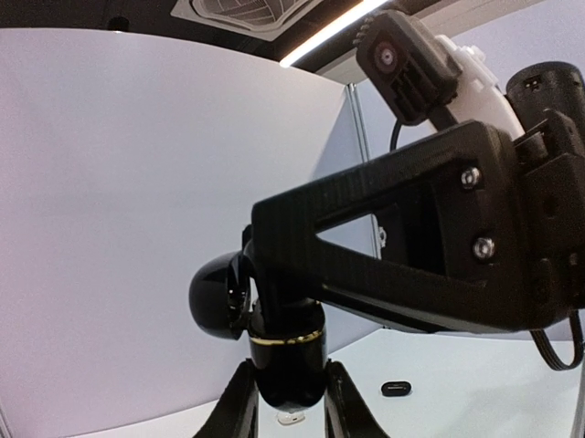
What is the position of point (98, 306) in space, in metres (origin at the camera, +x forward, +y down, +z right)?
(0.540, 0.187, -0.393)

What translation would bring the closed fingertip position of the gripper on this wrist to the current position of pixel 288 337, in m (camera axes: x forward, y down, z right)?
(-0.014, -0.020, -0.001)

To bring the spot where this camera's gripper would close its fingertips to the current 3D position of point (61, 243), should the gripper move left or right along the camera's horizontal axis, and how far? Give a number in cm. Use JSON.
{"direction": "left", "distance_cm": 45.8}

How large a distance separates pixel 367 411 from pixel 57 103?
0.750 metres

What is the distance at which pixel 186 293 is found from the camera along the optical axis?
66.5cm

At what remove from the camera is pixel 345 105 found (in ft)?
3.657

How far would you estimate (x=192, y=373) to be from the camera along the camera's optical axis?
2.104ft

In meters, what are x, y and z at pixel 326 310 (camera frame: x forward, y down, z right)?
(0.925, 0.293, 0.113)

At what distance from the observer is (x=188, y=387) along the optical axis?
24.76 inches

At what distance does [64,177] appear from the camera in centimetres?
52.4

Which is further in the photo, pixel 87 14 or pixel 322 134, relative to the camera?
pixel 87 14

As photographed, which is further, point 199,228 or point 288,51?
point 288,51

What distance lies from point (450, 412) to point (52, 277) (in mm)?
816

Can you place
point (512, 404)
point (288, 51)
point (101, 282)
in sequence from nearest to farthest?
point (512, 404), point (101, 282), point (288, 51)

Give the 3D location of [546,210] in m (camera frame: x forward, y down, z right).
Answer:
(0.069, -0.001, 0.074)

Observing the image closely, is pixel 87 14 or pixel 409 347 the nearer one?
pixel 409 347

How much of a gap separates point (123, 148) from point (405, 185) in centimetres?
68.2

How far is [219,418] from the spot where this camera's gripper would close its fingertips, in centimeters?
3.5

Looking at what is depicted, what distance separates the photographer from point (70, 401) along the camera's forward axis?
0.458 m

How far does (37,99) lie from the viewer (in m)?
0.486

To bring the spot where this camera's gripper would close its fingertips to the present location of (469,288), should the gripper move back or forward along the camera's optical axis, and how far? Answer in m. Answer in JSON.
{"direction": "back", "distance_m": 0.025}

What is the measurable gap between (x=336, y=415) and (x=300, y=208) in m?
0.055

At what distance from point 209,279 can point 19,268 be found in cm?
62.8

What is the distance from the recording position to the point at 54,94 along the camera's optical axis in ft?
1.677

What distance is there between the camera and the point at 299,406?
8.3 cm

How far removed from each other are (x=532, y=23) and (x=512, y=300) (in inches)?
39.44

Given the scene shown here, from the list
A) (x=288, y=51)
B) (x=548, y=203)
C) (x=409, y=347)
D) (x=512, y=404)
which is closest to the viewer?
(x=548, y=203)
